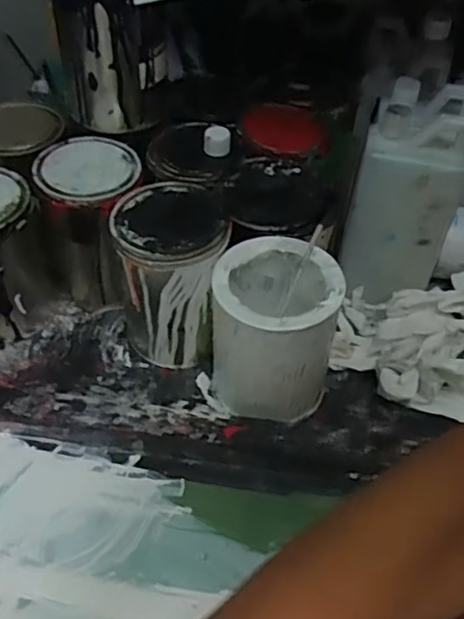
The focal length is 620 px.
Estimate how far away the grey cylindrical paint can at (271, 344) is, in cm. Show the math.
Opposite edges: (278, 236), (278, 422)
True span ≈ 16.9 cm
Span in the image = 422 − 236 = 186 px
Distance = focal length × true span ÷ span in the image = 620 × 16.9 ÷ 186 = 56.3 cm
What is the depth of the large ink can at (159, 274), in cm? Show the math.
Opposite edges: (168, 181), (169, 369)
True span ≈ 18.3 cm
Span in the image = √((169 − 168)² + (369 − 181)²) = 188 px
Distance = focal length × true span ÷ span in the image = 620 × 18.3 ÷ 188 = 60.4 cm
